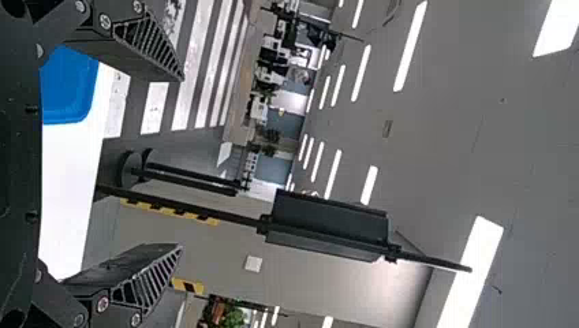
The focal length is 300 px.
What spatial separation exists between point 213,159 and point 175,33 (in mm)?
3478

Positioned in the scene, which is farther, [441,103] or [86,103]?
[441,103]

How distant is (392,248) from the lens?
1.676 metres

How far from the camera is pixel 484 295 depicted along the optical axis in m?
1.943

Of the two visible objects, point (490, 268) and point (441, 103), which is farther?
point (441, 103)

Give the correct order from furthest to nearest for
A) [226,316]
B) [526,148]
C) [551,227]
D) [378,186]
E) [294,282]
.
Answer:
[226,316], [378,186], [294,282], [526,148], [551,227]

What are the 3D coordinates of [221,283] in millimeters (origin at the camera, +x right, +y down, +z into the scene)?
(-554, 983, 2386)

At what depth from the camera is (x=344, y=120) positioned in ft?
22.001

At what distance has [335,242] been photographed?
1650 mm

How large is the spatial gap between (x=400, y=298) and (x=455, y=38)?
8.592 ft

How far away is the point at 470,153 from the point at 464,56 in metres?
1.031

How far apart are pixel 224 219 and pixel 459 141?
2150mm

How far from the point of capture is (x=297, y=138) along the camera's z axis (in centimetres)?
1003.1

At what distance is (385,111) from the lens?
4.461 metres

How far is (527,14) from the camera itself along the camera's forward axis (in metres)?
2.169

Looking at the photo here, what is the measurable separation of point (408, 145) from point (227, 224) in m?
2.315

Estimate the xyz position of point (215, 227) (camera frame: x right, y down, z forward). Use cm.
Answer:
(-59.5, 51.7, 233.8)

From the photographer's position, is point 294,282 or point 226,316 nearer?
point 294,282

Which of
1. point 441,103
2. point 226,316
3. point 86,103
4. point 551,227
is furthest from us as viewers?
point 226,316

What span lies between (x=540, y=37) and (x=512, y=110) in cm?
50.6

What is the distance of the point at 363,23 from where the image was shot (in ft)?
23.044

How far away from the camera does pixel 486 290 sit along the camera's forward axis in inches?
76.00

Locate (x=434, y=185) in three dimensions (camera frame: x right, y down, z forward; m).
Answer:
(1.370, 0.217, 2.790)
